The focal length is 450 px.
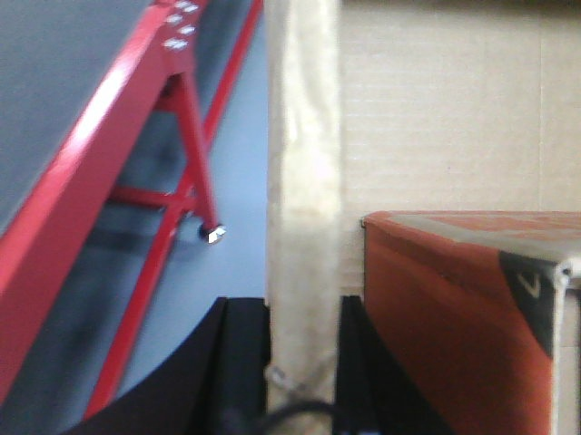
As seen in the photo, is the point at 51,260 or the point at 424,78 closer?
the point at 424,78

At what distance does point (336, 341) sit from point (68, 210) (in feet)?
1.69

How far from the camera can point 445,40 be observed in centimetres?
24.9

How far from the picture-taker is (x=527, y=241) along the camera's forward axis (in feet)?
0.34

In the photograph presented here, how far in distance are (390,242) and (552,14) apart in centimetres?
24.9

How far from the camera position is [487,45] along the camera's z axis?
257 millimetres

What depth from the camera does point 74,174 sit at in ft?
1.76

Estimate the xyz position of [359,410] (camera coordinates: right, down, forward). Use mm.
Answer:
(13, 34, 71)

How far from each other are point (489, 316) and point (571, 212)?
22.3 cm

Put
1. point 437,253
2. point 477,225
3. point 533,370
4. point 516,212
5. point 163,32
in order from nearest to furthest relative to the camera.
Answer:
1. point 533,370
2. point 437,253
3. point 477,225
4. point 516,212
5. point 163,32

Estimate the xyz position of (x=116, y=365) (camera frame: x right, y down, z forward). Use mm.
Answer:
(-395, 411, 1098)

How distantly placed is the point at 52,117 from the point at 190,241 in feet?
2.72

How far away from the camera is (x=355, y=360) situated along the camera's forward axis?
0.08 meters

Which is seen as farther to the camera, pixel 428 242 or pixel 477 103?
pixel 477 103

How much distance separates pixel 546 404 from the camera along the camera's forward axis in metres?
0.11

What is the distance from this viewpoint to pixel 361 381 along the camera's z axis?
0.250 feet

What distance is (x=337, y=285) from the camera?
0.09 meters

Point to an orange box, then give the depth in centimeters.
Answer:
(444, 307), 10.8 centimeters
